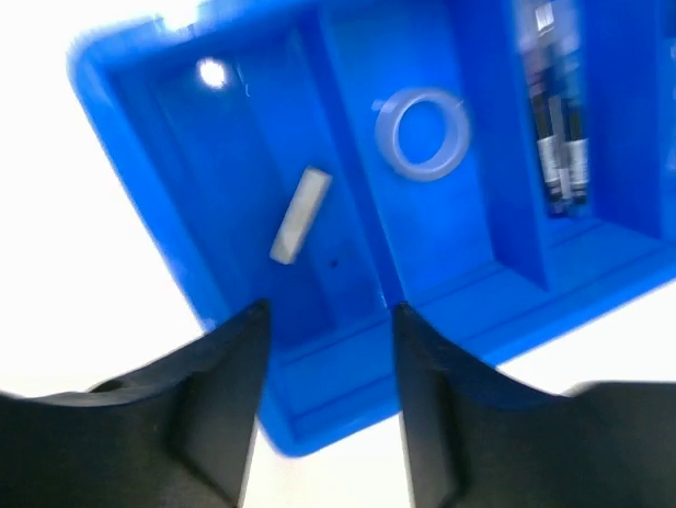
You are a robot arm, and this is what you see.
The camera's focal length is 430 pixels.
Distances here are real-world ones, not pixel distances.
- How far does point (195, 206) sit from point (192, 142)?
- That's roughly 3.7 cm.
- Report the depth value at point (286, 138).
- Roughly 23.9 cm from the viewpoint.
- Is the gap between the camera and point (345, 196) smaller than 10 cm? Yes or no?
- No
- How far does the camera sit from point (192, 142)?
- 22.9 cm.
